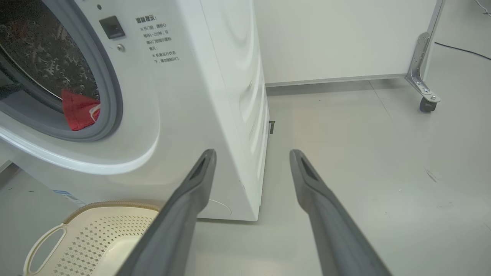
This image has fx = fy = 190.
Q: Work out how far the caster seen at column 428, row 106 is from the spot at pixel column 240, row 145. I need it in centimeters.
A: 77.9cm
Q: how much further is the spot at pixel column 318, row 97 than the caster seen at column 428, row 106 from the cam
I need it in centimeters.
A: 23.8cm
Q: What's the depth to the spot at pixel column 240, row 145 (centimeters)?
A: 36.0cm
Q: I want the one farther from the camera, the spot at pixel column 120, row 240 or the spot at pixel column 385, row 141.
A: the spot at pixel column 385, row 141
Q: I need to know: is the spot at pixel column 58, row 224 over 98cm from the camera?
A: nope
